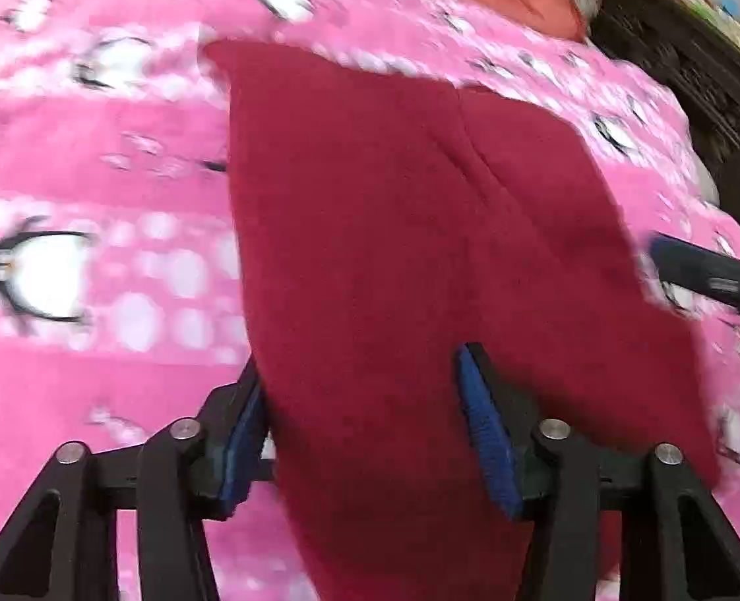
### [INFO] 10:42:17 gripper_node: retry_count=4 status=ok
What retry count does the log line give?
4 retries

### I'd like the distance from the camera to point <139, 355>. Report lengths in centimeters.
approx. 13.4 centimetres

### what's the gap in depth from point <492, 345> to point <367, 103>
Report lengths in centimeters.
approx. 2.3 centimetres

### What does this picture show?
A robot gripper with black, blue-padded fingers is at a piece of dark red fabric above a pink cloth printed with penguins.

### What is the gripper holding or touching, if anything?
It appears to be holding or touching a piece of dark red fabric.

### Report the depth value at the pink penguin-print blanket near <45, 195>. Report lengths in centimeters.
approx. 13.6 centimetres

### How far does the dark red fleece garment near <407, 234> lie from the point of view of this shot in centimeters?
approx. 13.0 centimetres

